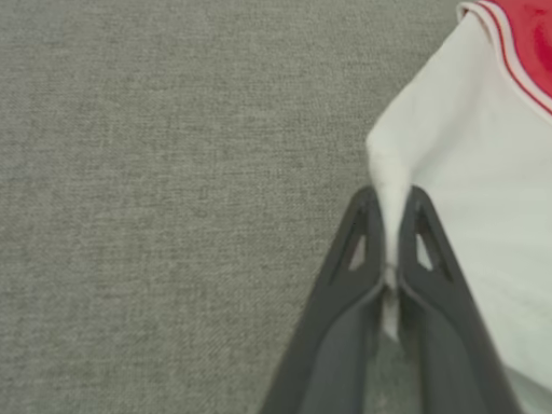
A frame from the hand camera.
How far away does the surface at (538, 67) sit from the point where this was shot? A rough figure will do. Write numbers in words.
Eighteen centimetres
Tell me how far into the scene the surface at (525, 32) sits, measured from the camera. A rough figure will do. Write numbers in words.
Nineteen centimetres
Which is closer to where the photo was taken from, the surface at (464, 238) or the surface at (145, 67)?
The surface at (464, 238)
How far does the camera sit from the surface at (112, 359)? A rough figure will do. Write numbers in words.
Thirteen centimetres
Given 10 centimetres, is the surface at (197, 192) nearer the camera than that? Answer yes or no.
No
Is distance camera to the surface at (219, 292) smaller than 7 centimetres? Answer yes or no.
No
